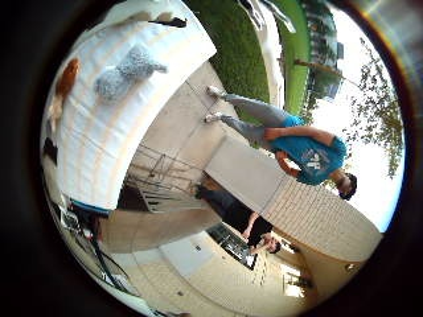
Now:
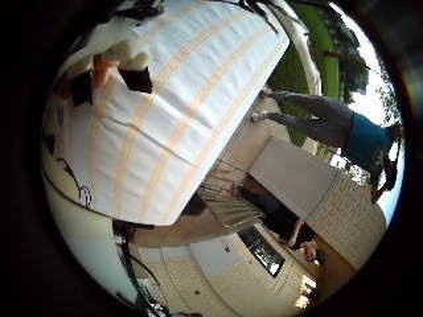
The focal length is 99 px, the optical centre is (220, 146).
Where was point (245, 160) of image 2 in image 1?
[200, 159]
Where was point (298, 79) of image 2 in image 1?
[258, 85]
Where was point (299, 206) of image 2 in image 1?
[253, 201]
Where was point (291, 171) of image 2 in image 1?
[243, 168]
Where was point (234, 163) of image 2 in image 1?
[189, 161]
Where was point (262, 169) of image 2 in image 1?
[217, 168]
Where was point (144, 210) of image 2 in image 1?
[95, 192]
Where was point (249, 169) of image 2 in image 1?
[205, 168]
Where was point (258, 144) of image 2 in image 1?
[213, 144]
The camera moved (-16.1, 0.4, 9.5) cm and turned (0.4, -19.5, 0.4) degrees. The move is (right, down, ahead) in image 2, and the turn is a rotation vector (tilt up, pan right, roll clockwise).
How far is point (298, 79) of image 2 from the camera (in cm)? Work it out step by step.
Same point in image 1: (258, 85)
Lens distortion: too large to triangulate
Depth ~ 140.3 cm
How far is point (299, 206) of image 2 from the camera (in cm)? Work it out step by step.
Same point in image 1: (253, 201)
Lens distortion: too large to triangulate
Depth ~ 91.3 cm
